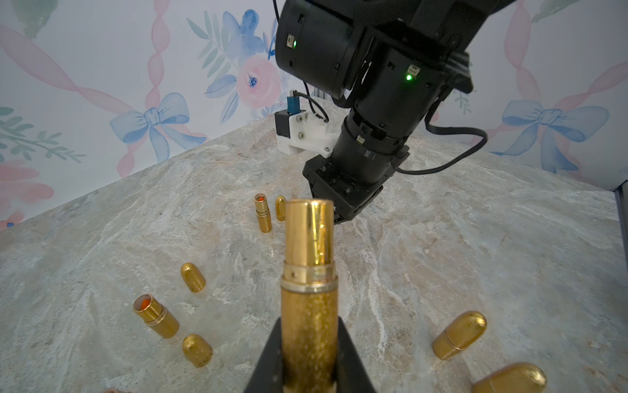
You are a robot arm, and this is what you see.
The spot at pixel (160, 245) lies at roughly 12.6 inches from the camera.
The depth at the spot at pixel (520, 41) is 16.3 inches.
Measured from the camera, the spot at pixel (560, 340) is 9.1 inches away.
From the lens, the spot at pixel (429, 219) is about 13.8 inches away.
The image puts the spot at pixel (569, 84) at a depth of 15.7 inches.
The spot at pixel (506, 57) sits 17.1 inches from the camera.
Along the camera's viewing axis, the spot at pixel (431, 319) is 9.7 inches out.
